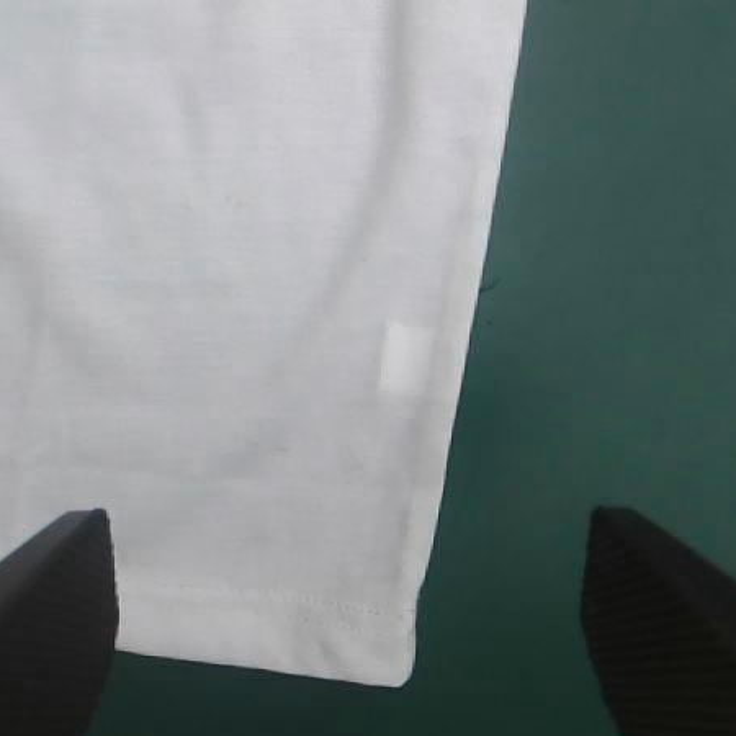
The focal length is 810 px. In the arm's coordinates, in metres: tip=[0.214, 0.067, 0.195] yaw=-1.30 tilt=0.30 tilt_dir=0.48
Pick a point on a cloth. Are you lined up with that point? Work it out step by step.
Cloth: at (149, 252)
Going straight down, the gripper lands at: (363, 439)
Gap right in the image: about -0.063 m
Gap up in the image: about 0.053 m
Image right, in the arm's axes = (cos(yaw), sin(yaw)) = (cos(-1.30), sin(-1.30)) = (0.267, -0.964)
Image up, in the arm's axes = (-sin(yaw), cos(yaw)) = (0.964, 0.267)
Move = gap right * image right + gap up * image up = -0.063 * (0.267, -0.964) + 0.053 * (0.964, 0.267) = (0.034, 0.075) m
Target = tip + move = (0.214, 0.067) + (0.034, 0.075) = (0.248, 0.142) m
Length of the move = sqrt(0.034^2 + 0.075^2) = 0.082 m
Lined up (within 0.02 m)? 0.082 >= 0.02, so no
